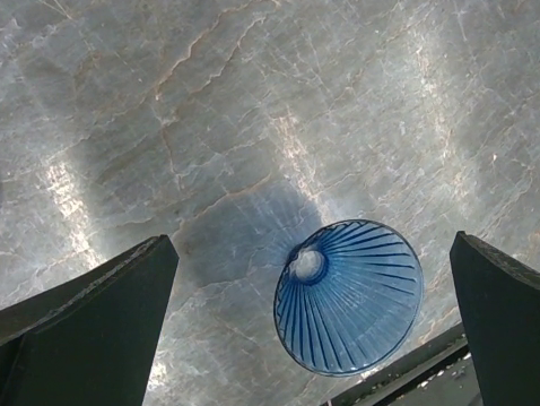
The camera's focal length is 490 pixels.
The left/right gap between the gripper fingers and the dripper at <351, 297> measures 1 inch right.
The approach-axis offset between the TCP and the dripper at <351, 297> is 3 inches.
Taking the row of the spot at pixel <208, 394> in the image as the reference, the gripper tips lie above it.
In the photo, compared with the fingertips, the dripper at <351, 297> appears lower.
